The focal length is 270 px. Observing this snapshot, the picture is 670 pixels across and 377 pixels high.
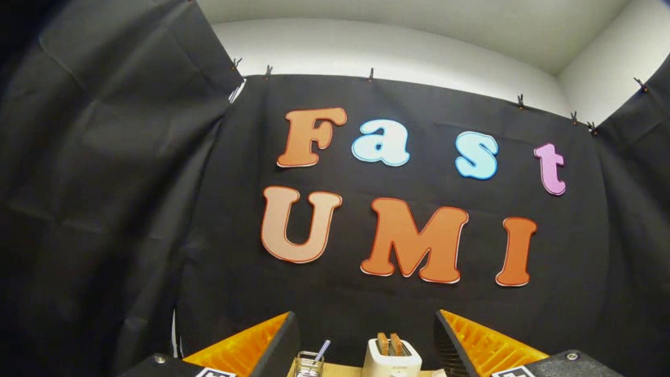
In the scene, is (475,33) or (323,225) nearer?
(323,225)

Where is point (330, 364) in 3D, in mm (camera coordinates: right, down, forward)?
(-39, 667, 707)

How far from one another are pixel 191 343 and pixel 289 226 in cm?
68.3

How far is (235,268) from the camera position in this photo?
91.1 cm

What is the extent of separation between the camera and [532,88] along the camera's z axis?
6.009ft

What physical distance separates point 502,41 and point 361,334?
299.9 cm

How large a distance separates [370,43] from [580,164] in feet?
6.258

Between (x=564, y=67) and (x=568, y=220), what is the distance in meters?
2.521

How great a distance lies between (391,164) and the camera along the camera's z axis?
3.287 ft

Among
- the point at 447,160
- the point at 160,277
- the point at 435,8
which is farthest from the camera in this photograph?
the point at 435,8

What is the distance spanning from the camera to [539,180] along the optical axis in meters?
0.925

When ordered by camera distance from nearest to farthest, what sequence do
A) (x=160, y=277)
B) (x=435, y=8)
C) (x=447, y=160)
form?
(x=160, y=277)
(x=447, y=160)
(x=435, y=8)

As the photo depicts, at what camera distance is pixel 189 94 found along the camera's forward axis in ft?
3.130

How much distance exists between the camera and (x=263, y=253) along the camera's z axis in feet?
3.019

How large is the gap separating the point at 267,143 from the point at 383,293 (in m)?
0.827

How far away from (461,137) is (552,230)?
0.615 m

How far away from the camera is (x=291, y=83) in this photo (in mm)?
1296

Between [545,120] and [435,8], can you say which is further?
[435,8]

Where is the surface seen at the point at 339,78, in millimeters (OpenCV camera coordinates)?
(6, -651, 1273)

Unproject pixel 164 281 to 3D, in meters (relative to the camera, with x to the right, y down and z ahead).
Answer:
(-0.625, 0.361, 0.759)

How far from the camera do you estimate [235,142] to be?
3.667 feet

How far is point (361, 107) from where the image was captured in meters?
1.158

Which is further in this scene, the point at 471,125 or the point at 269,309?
the point at 471,125
